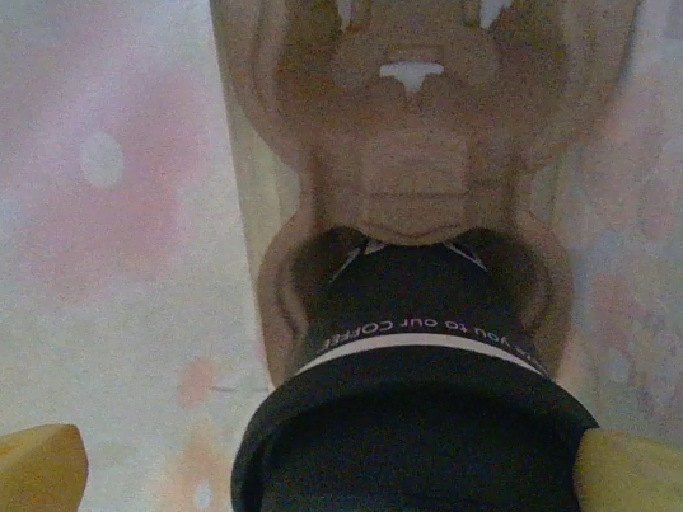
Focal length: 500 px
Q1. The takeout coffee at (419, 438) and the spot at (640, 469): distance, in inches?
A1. 1.4 in

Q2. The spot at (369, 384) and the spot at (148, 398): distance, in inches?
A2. 7.3 in

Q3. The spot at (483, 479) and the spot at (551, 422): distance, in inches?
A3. 0.8 in

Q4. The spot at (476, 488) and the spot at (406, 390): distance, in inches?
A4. 0.8 in

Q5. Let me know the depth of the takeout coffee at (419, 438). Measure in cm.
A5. Depth: 8.9 cm.

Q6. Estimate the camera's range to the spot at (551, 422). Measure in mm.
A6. Close to 95 mm.

